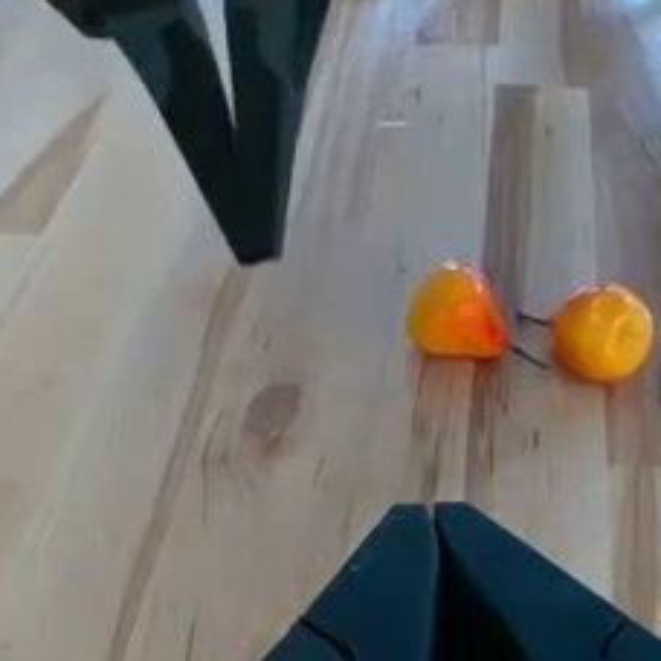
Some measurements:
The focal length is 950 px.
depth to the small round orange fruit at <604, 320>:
12 in.
